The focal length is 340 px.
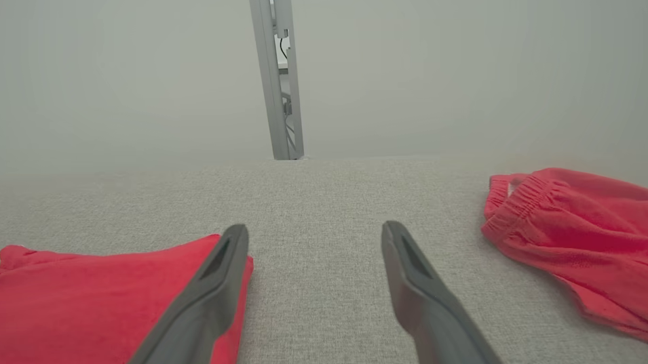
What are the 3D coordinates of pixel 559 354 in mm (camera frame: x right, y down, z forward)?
(138, 101, 190)

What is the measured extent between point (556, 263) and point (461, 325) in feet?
0.676

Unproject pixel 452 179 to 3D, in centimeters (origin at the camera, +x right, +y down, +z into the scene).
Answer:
(13.6, -0.3, 36.3)

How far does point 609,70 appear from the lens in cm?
67.2

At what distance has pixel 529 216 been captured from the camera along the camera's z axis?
23.4 centimetres

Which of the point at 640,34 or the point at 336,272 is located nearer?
the point at 336,272

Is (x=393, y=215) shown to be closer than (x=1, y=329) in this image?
No

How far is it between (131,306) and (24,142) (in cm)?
84.3

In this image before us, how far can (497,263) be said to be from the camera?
0.830 feet

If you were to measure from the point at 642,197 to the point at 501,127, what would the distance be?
48.8cm

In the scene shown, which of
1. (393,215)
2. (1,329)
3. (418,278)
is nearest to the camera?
(418,278)

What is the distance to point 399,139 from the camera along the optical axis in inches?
29.56

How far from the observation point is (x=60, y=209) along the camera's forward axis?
14.30 inches

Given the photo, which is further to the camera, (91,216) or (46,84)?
(46,84)

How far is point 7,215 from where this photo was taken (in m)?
0.365

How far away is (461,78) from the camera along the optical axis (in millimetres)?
688

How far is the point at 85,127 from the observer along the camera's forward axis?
2.407 feet

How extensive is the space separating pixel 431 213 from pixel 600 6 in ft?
2.028

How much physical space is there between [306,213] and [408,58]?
0.484m

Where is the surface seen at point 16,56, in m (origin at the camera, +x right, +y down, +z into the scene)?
(-0.638, -0.262, 0.661)

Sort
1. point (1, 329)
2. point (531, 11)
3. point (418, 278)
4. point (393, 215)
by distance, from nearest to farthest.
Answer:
point (418, 278)
point (1, 329)
point (393, 215)
point (531, 11)

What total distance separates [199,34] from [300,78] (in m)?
0.210

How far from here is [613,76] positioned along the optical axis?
2.221ft
